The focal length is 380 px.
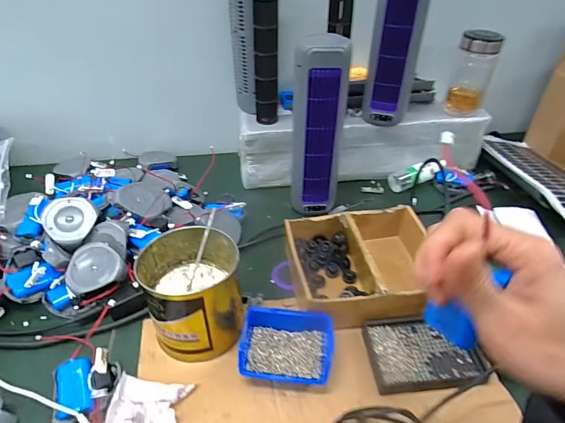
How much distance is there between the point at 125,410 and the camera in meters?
0.437

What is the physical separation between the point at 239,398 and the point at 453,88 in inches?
27.85

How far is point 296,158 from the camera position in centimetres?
66.1

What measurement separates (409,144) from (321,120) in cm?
27.2

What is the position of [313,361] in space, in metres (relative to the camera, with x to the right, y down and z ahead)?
(0.038, 0.184, 0.471)

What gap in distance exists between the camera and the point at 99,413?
1.432ft

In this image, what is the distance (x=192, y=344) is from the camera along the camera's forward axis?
0.465 metres

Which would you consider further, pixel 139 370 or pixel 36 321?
pixel 36 321

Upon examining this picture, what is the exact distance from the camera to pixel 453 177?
779 millimetres

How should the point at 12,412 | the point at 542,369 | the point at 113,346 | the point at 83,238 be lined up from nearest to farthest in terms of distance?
1. the point at 542,369
2. the point at 12,412
3. the point at 113,346
4. the point at 83,238

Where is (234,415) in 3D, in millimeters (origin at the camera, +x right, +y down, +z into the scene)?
(-54, 230, 434)

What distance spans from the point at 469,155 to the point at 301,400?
2.077ft

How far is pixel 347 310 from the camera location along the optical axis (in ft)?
1.728

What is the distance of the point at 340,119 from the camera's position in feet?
2.020

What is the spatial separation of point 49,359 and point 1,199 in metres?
0.294

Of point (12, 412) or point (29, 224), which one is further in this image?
point (29, 224)

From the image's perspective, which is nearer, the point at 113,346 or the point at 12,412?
the point at 12,412

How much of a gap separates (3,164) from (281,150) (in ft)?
1.571

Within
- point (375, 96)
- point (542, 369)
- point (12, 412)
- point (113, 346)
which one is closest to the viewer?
point (542, 369)

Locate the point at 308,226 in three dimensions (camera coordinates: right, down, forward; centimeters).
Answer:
(4.1, 2.4, 60.9)

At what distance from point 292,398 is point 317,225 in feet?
0.836

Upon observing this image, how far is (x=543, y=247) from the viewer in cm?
19.5

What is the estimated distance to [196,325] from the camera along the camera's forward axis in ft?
1.484
